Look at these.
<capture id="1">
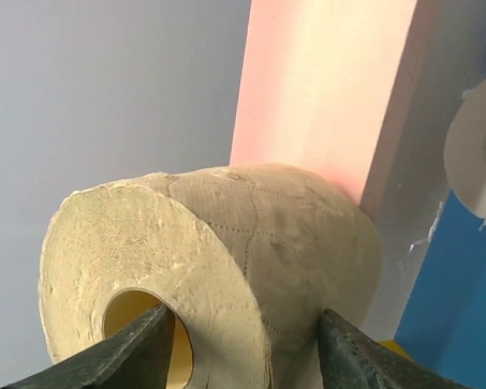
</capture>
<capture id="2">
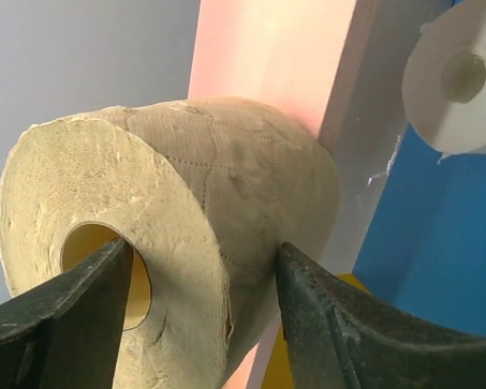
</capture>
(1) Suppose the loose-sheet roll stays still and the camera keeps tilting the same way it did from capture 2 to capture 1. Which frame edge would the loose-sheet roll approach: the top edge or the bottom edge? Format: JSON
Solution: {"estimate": "the bottom edge"}
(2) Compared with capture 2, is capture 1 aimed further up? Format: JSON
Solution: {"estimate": "yes"}
